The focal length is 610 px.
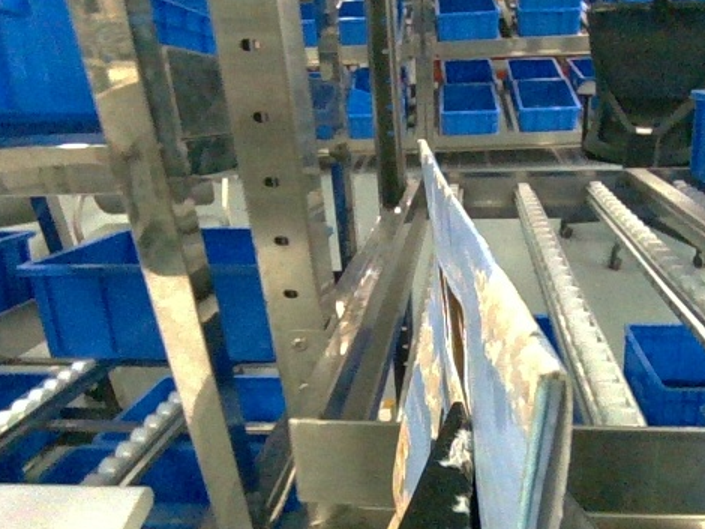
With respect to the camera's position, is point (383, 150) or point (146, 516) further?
point (383, 150)

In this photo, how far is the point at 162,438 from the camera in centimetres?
82.5

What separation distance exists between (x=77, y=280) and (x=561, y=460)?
1138 millimetres

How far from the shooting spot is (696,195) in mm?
1023

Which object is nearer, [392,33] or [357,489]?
[357,489]

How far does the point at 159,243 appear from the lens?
1.500ft

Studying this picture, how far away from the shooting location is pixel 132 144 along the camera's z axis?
0.428 m

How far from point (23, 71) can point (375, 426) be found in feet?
1.304

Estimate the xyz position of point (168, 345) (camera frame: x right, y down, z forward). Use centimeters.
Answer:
(-14.5, 6.5, 49.7)

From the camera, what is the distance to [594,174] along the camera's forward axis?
3.975ft

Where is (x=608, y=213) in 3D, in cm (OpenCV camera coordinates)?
(44.3, -8.9, 101.6)

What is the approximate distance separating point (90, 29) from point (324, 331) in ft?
0.911

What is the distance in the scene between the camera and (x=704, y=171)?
1099 mm

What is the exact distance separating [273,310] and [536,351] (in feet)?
1.518

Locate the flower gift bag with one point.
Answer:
(488, 381)

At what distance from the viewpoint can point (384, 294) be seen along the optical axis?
674 mm

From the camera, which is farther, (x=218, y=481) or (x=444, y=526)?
(x=218, y=481)

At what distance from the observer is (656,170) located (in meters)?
1.203
